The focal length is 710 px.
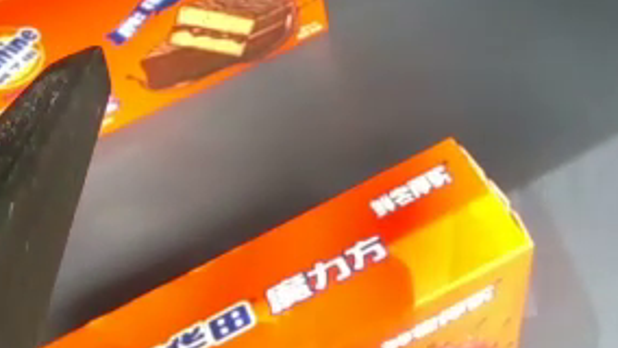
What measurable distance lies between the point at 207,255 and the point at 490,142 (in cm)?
13.3

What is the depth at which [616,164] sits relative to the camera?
30.2cm

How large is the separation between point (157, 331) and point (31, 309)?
0.319 feet

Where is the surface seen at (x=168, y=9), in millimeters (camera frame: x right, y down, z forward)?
(-62, -72, 313)

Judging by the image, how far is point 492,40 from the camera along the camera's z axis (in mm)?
346

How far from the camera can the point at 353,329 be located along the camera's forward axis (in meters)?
0.18

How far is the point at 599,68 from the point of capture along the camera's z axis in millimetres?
327

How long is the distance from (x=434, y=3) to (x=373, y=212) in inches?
8.00

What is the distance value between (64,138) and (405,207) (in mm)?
112

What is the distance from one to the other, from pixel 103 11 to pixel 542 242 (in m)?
0.20

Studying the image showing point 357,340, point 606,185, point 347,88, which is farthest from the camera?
point 347,88

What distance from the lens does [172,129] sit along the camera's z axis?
352mm

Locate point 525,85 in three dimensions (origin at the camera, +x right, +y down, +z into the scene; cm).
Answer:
(10.0, -4.1, 32.9)

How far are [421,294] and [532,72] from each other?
18.6 centimetres

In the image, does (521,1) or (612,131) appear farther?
(521,1)

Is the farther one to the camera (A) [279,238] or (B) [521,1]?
(B) [521,1]

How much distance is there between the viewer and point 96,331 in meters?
0.19

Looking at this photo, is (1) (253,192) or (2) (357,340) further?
(1) (253,192)

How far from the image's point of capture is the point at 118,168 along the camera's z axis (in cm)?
34.6

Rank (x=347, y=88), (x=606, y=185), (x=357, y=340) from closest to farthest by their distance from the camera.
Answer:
(x=357, y=340), (x=606, y=185), (x=347, y=88)

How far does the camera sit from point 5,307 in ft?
0.28

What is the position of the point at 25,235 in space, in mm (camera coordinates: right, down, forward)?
(-34, 7, 88)

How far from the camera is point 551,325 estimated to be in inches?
10.73
